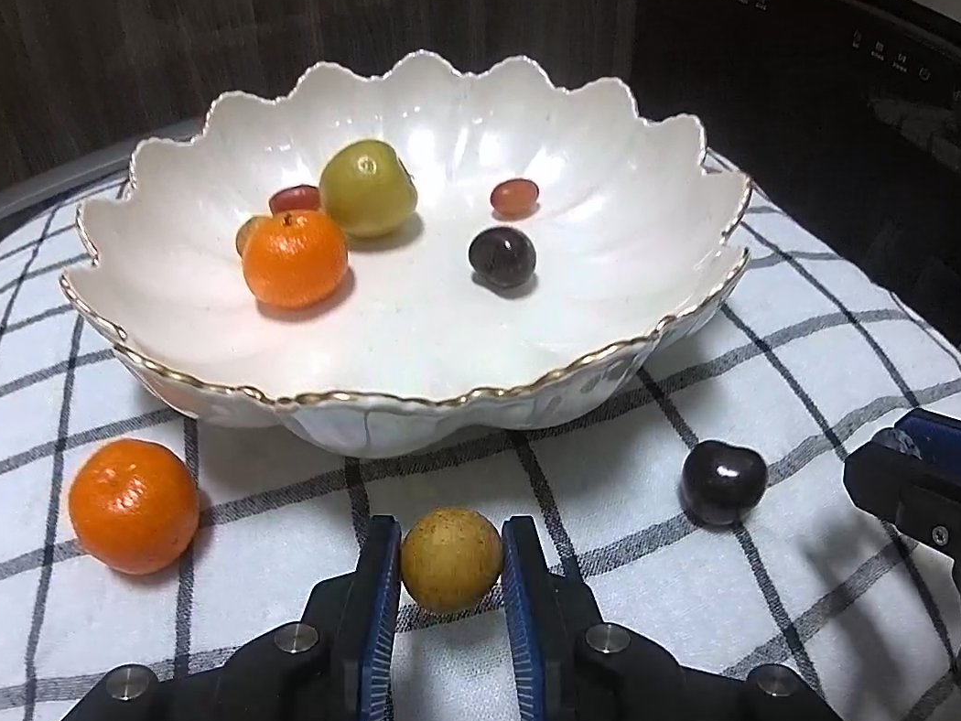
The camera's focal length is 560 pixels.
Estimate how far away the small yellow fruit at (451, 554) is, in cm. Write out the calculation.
Real span ≈ 2.2 cm
Edge pixels: (451, 508), (451, 614)
Span in the image = 614 − 508 = 106 px
Distance = focal length × real span ÷ span in the image = 560 × 2.2 ÷ 106 = 11.6 cm
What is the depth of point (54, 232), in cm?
31.8
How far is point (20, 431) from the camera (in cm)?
20.0
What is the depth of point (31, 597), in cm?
14.9
